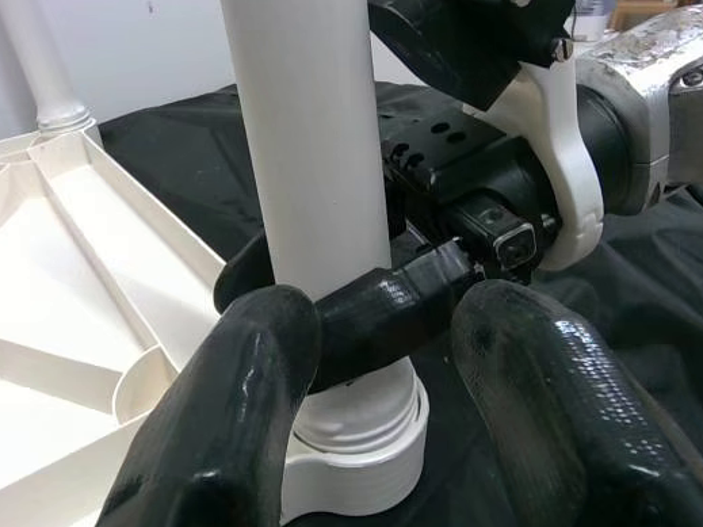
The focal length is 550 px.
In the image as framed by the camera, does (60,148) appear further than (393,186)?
Yes

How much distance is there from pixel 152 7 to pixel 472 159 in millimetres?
600

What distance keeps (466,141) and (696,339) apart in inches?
6.88

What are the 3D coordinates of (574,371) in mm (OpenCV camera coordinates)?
(26, 13, 66)

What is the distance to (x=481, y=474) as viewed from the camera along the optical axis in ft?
0.608

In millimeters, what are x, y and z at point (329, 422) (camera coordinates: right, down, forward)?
(-7, 49, 170)

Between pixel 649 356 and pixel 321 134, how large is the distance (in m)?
0.199

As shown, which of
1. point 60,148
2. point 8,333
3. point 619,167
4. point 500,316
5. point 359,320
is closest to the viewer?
point 500,316

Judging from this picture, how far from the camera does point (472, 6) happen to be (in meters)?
0.132

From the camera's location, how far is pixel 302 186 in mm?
137

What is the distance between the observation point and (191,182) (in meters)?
0.442

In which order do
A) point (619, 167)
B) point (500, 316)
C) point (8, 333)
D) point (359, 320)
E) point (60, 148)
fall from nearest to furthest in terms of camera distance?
point (500, 316) → point (359, 320) → point (619, 167) → point (8, 333) → point (60, 148)

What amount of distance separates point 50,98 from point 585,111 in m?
0.504

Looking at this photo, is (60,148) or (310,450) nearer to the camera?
(310,450)

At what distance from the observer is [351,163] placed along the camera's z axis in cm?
13.6

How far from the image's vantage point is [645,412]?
0.061 metres

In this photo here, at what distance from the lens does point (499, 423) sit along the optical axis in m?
0.077

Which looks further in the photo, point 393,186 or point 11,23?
point 11,23

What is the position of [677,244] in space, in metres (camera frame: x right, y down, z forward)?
(0.185, -0.010, 0.319)

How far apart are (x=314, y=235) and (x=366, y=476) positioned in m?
0.080

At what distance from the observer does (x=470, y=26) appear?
0.137 m

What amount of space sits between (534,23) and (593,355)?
0.092 meters

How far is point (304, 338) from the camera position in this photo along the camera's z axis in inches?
3.56
